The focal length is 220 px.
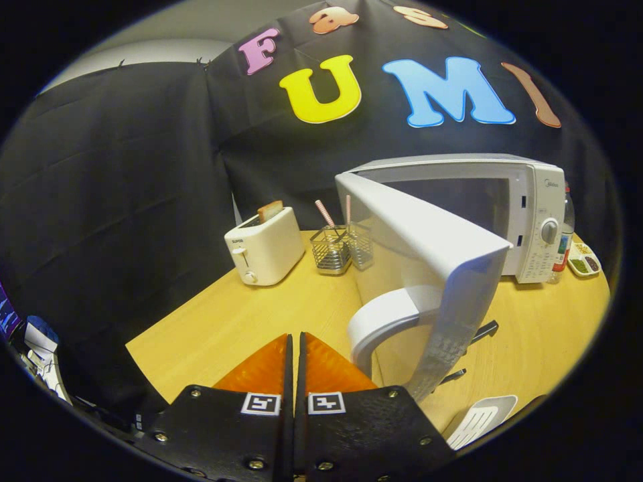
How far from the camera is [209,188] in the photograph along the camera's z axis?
85.3 cm

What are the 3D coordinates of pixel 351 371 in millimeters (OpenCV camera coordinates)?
(17, 75, 92)

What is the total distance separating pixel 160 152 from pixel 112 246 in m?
0.47

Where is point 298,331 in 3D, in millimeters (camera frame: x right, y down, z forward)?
(-37, 179, 350)

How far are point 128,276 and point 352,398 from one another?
89.4 centimetres

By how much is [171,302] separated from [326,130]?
0.96 m

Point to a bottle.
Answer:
(564, 234)

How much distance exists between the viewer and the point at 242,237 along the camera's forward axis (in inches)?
18.08

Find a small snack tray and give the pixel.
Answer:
[583,260]

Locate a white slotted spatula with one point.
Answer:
(477, 420)

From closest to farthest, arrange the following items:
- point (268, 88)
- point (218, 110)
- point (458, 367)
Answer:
point (458, 367) → point (268, 88) → point (218, 110)

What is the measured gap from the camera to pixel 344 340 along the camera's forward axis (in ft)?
1.00

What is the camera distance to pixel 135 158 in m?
0.56

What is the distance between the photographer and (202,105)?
0.74 m

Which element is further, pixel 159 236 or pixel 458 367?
pixel 159 236

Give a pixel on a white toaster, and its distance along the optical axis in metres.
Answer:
(266, 249), 0.476 metres

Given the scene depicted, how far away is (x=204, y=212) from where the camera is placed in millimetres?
843

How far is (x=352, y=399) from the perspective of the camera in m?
0.06

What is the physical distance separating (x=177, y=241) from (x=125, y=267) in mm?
255

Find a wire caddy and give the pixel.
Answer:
(342, 248)

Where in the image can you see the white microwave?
(508, 207)

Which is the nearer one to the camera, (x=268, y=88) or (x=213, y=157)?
(x=268, y=88)

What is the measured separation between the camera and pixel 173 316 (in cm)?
46.4
